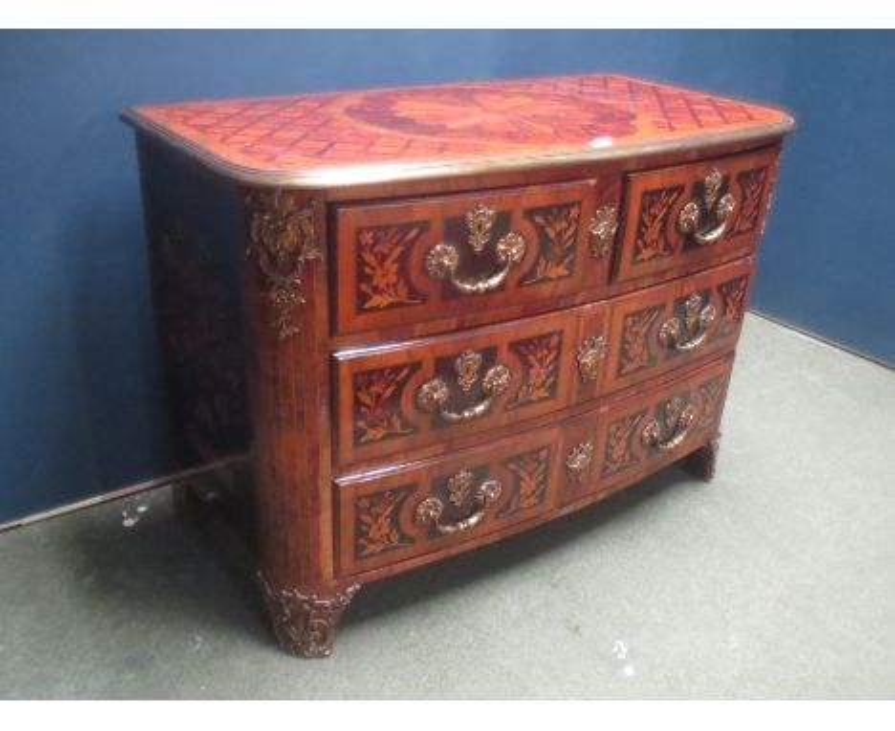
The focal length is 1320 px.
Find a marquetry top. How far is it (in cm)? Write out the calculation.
Pixel: (452, 127)
Endpoints: (130, 121), (785, 115)
Size in the image = sqrt((785 - 130)^2 + (121 - 115)^2) = 655 px
Physical size ≈ 114.7 cm
Distance from the camera = focal length * physical size / size in the image = 1320 * 114.7 / 655 = 231.2 cm
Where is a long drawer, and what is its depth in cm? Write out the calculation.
Pixel: (528, 364)
Endpoints: (337, 421), (742, 303)
Size in the image = sqrt((742 - 337)^2 + (421 - 303)^2) = 422 px
Physical size ≈ 73.8 cm
Distance from the camera = focal length * physical size / size in the image = 1320 * 73.8 / 422 = 230.8 cm
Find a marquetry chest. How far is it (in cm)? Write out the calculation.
Pixel: (446, 305)
Endpoints: (171, 391), (767, 207)
Size in the image = sqrt((767 - 171)^2 + (391 - 207)^2) = 624 px
Physical size ≈ 107.5 cm
Distance from the camera = focal length * physical size / size in the image = 1320 * 107.5 / 624 = 227.4 cm
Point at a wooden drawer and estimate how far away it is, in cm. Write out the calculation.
Pixel: (523, 473)
Endpoints: (339, 542), (721, 400)
Size in the image = sqrt((721 - 339)^2 + (542 - 400)^2) = 408 px
Physical size ≈ 74.6 cm
Distance from the camera = focal length * physical size / size in the image = 1320 * 74.6 / 408 = 241.4 cm
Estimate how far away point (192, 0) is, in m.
2.493
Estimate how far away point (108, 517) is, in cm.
272.9
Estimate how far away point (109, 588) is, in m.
2.527
